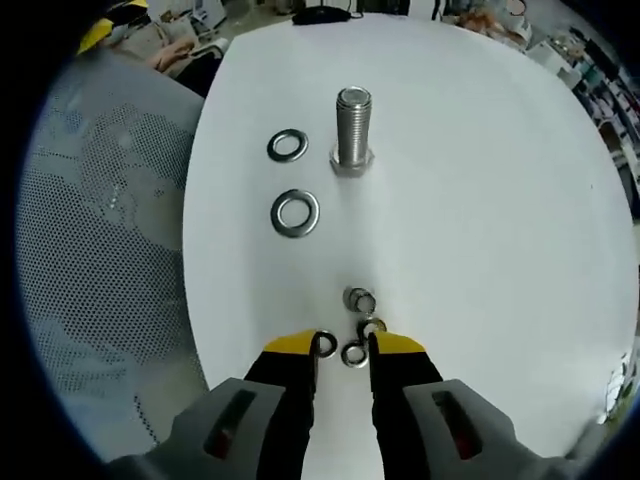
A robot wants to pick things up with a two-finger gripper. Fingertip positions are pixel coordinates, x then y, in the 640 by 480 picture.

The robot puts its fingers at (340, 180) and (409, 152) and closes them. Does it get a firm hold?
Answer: No

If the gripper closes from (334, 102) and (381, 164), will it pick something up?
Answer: Yes

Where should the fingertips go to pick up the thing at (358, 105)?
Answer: [[306, 123], [401, 140]]

